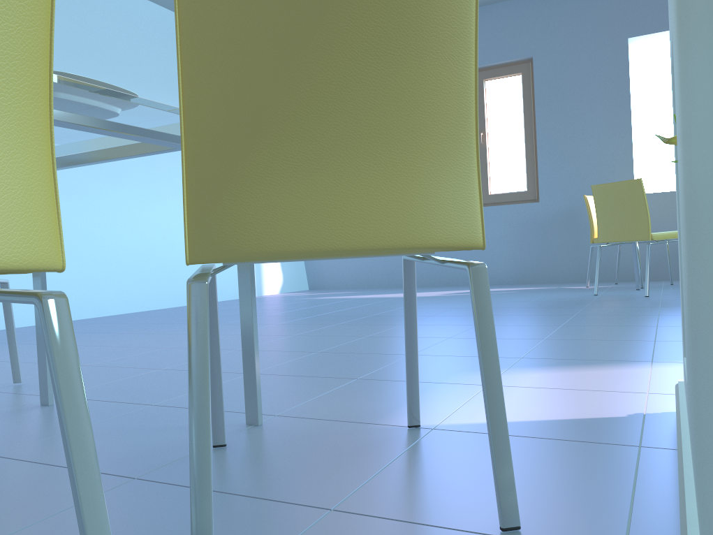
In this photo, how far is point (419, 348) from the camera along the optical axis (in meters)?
2.13

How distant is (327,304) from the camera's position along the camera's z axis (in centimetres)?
431

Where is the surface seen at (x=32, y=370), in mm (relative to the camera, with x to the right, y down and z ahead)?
(-1095, 348, 2094)

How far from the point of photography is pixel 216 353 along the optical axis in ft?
3.58

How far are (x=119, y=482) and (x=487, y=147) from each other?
514cm

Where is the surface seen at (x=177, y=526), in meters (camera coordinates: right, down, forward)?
(-0.23, 0.33, 0.78)

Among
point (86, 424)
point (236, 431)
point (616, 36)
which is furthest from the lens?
point (616, 36)

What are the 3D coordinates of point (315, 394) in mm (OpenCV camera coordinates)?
(-98, 308, 1496)

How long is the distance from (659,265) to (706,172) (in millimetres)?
5261

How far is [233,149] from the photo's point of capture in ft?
2.30

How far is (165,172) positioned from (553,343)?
3.68m

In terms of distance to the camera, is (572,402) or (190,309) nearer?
(190,309)

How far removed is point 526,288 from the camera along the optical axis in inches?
193

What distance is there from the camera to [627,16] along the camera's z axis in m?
5.02

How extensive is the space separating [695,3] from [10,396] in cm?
183

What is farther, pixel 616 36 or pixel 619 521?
pixel 616 36

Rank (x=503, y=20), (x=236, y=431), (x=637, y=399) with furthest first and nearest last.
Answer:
(x=503, y=20) → (x=637, y=399) → (x=236, y=431)

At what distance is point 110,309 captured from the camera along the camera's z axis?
14.3 ft

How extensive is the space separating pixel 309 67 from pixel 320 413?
0.82m

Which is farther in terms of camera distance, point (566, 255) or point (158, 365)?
point (566, 255)

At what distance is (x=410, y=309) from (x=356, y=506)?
1.36 feet

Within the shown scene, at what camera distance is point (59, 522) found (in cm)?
82

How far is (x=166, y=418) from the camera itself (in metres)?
1.35
